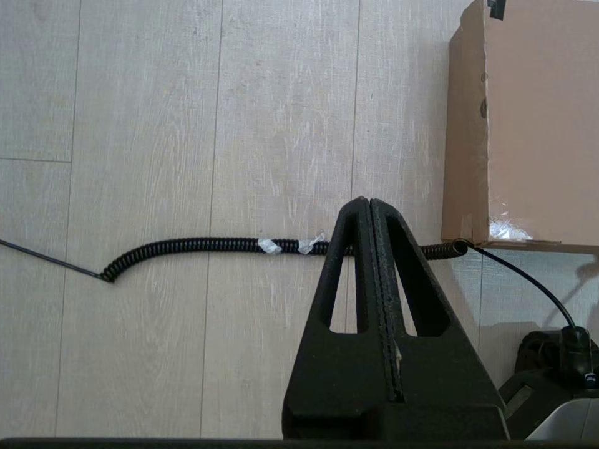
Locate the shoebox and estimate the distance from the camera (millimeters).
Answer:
(595, 124), 460 millimeters

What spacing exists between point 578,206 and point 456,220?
0.147 metres

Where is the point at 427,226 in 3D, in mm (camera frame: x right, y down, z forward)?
(198, 3, 613)

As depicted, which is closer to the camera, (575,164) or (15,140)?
(575,164)

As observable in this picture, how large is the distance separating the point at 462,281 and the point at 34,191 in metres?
0.651

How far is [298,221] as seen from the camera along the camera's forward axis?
24.39 inches

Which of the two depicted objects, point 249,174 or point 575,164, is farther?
point 249,174

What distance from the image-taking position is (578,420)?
1.145 ft

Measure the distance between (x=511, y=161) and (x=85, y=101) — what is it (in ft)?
1.957

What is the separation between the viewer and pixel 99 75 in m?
0.628

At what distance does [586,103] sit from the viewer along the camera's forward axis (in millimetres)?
464

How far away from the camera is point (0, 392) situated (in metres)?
0.628

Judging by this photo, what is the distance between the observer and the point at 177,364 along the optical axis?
62.0 cm

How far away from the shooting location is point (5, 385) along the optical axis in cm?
62.8

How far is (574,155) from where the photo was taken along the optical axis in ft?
1.495

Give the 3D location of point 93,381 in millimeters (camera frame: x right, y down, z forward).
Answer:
(-303, 234, 624)

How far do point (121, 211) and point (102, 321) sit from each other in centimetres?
16.6
